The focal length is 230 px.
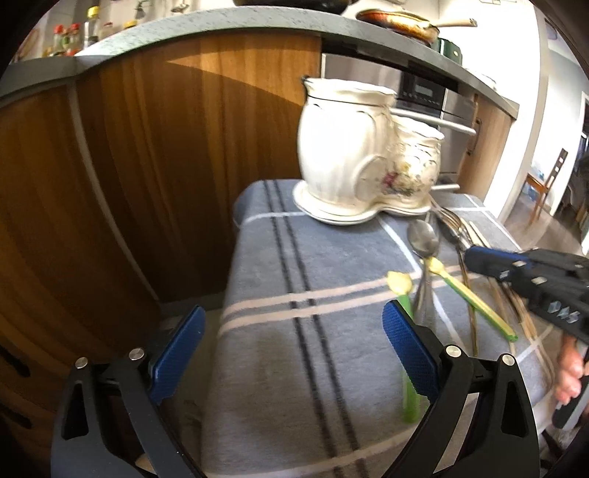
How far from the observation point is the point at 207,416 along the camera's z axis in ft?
0.356

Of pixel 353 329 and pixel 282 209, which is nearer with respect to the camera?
pixel 353 329

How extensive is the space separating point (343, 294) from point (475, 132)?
0.728m

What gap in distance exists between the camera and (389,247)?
22.8 cm

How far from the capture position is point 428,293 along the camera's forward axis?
18.3 centimetres

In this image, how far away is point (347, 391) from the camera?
12.4 cm

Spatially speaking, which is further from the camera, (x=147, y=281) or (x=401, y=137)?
(x=147, y=281)

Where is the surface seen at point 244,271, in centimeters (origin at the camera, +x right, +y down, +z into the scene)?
(-4.5, 2.6, 19.9)

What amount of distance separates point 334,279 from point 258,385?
0.359ft

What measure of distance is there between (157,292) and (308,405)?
0.606m

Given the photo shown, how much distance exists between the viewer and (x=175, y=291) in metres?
0.582

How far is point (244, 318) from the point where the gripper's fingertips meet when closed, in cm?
5.6

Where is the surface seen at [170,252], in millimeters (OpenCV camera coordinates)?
(-302, 22, 492)

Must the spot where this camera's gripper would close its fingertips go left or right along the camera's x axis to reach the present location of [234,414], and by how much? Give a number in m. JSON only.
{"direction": "left", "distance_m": 0.038}

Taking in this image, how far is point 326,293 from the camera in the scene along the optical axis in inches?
7.26

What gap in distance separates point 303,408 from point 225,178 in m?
0.416

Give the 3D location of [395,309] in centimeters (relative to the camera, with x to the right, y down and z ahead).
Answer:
(4.9, 3.2, 9.9)

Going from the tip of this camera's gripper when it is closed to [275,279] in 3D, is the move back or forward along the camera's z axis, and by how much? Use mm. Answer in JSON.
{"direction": "forward", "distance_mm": 63}

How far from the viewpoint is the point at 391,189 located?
22.6 centimetres

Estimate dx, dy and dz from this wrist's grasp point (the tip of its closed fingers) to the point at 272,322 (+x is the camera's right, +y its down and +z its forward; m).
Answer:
(-0.016, 0.025, 0.033)

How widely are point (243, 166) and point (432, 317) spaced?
0.405 meters

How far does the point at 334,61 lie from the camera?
325 millimetres

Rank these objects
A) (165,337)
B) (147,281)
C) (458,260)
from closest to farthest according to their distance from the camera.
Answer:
(165,337) → (458,260) → (147,281)

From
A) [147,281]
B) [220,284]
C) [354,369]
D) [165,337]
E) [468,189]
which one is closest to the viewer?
[165,337]

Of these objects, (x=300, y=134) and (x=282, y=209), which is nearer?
(x=300, y=134)

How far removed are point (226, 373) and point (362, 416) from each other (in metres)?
0.095

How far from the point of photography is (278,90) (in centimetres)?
34.2
